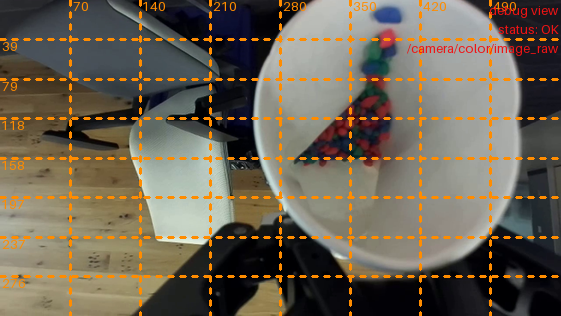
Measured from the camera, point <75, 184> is 5.7 feet away.
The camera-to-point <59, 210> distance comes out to 5.6 feet.
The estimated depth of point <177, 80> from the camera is 3.4 feet.
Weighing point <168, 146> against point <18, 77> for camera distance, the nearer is point <168, 146>.
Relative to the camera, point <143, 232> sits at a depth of 5.3 feet.
